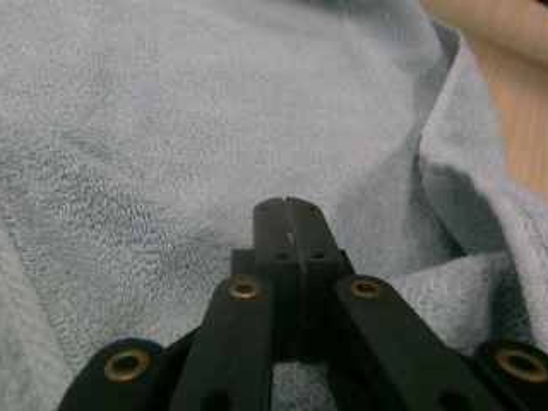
Question: farther from camera: pixel (290, 122) or pixel (507, 129)?
Answer: pixel (507, 129)

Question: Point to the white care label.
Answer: I can't see the white care label here.

Question: Point to the towel.
Answer: (142, 154)

Question: Pixel (413, 112) — depth?
Answer: 23.1 cm

